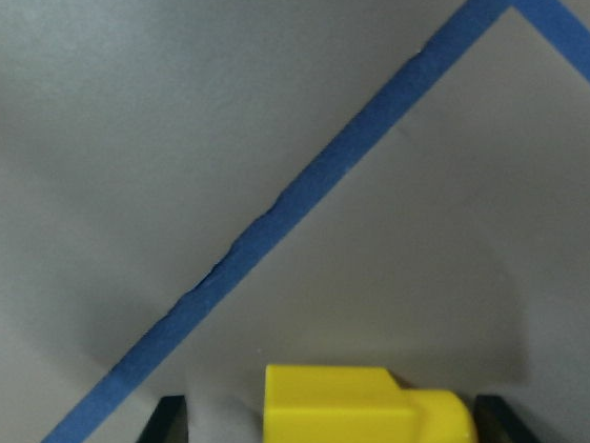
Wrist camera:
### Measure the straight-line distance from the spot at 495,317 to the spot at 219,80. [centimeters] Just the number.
11.2

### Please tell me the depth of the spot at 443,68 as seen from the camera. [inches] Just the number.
5.7

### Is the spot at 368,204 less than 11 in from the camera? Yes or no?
yes

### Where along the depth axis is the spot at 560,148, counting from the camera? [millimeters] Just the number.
145

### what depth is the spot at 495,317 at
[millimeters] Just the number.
149

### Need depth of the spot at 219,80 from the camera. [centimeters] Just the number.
15.1

